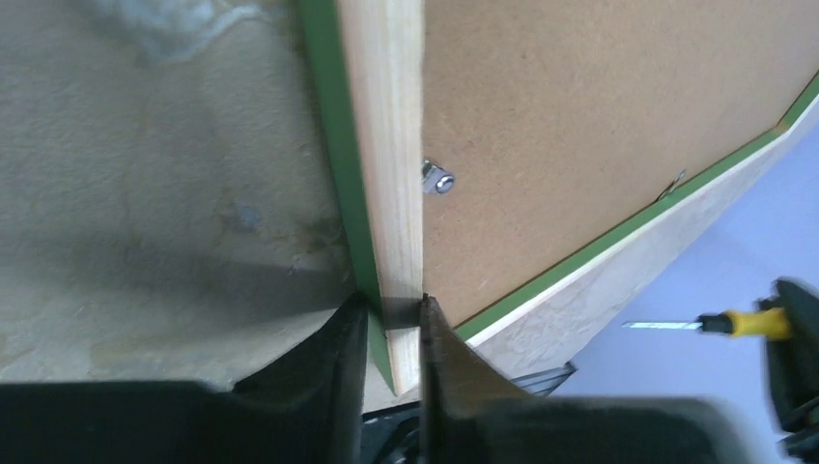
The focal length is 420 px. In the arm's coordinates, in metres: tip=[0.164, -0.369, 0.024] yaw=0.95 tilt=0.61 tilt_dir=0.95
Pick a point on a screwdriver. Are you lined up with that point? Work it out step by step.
Screwdriver: at (766, 323)
Spot straight below the gripper: (393, 303)
Offset right in the picture ≈ 0.223 m
Offset up in the picture ≈ -0.105 m
Picture right, in the arm's axes = (cos(yaw), sin(yaw)) = (cos(0.95), sin(0.95)) = (0.582, 0.813)
Picture up, in the arm's axes = (-sin(yaw), cos(yaw)) = (-0.813, 0.582)
Move = offset right × picture right + offset up × picture up = 0.223 × (0.582, 0.813) + (-0.105) × (-0.813, 0.582) = (0.215, 0.120) m
New position = tip + move = (0.164, -0.369) + (0.215, 0.120) = (0.379, -0.249) m
Length of the move = √(0.215² + 0.120²) = 0.246 m
Lined up (within 0.02 m)? 0.246 ≥ 0.02, so no
